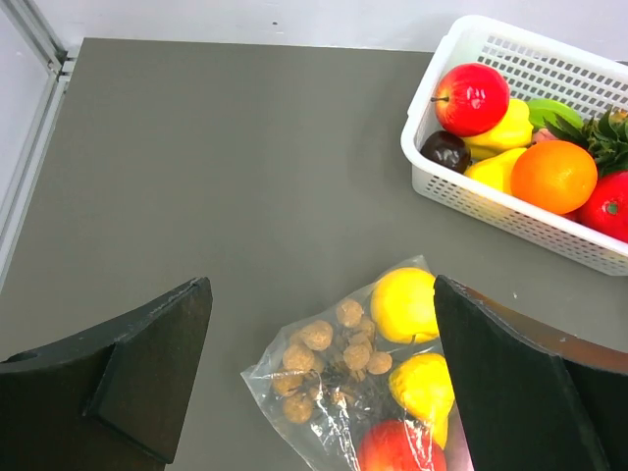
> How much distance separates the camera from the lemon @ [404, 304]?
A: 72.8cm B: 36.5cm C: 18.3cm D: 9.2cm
B
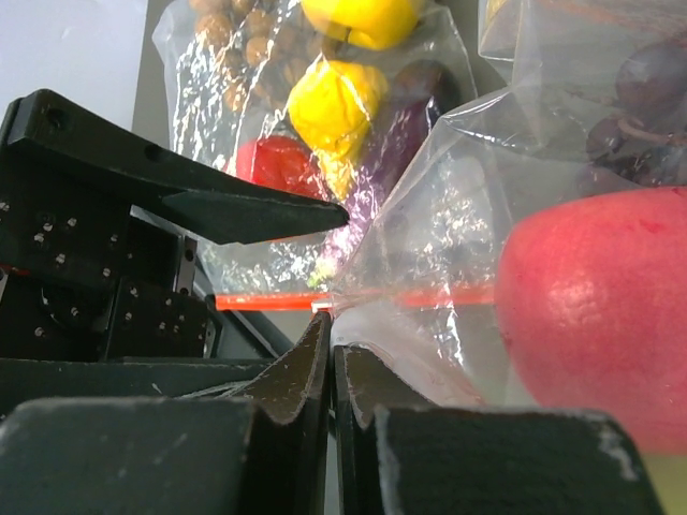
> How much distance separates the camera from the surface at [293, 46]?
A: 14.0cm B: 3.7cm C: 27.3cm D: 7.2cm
C
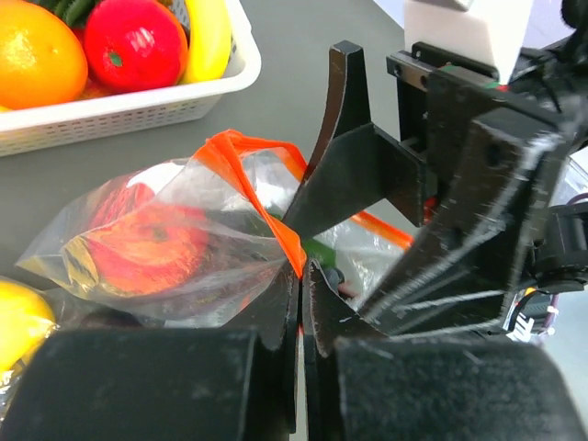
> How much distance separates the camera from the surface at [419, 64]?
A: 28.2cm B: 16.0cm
B
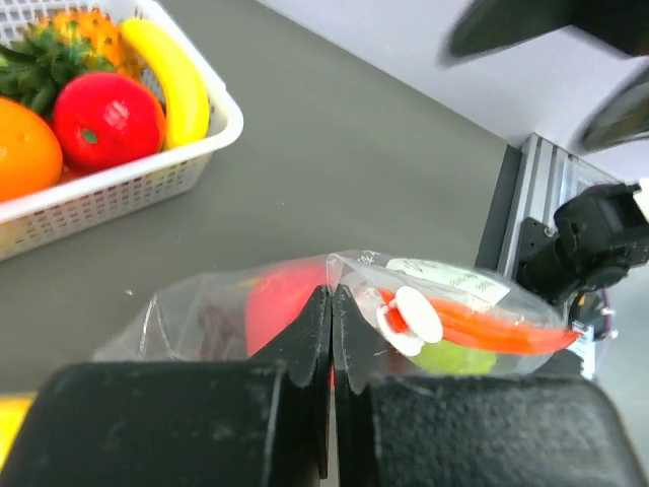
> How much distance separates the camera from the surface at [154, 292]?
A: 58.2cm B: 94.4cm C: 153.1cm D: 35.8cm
D
